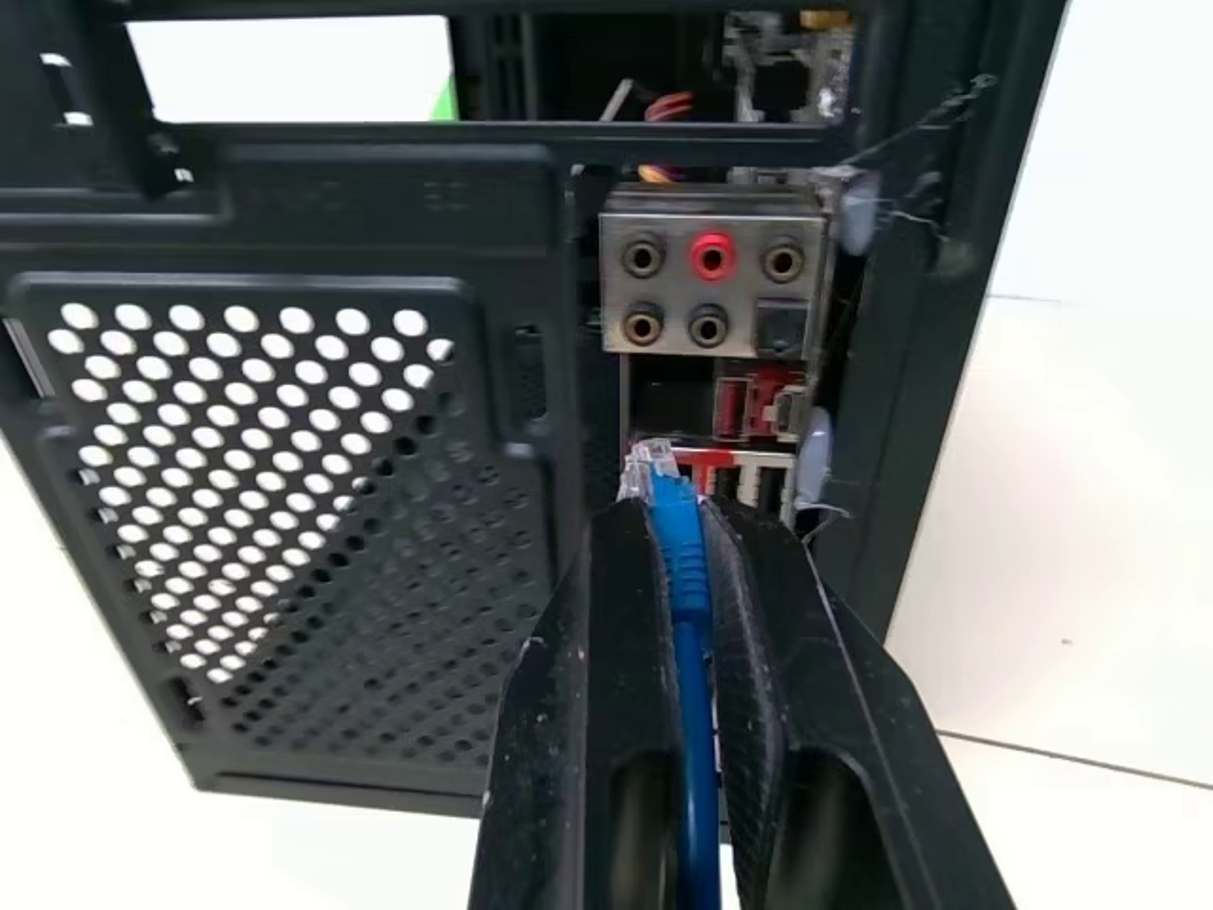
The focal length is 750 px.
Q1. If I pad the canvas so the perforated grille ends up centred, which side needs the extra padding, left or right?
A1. left

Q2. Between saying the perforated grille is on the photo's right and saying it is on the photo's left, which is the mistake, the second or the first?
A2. the first

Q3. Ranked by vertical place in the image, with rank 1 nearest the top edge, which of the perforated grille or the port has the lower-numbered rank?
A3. the port

